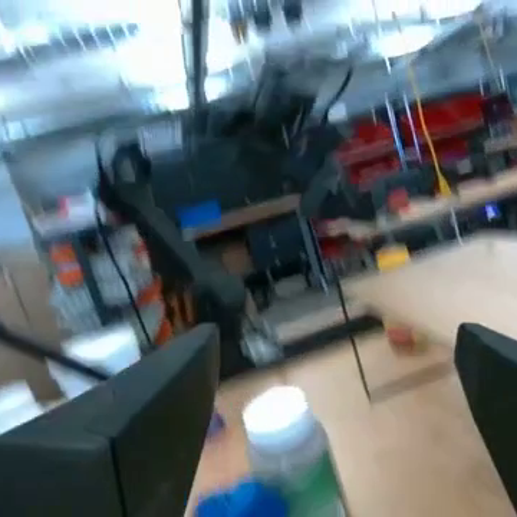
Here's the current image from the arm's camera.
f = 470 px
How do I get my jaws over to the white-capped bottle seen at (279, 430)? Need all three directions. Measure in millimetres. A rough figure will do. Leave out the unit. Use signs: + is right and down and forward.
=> [-20, +169, +166]
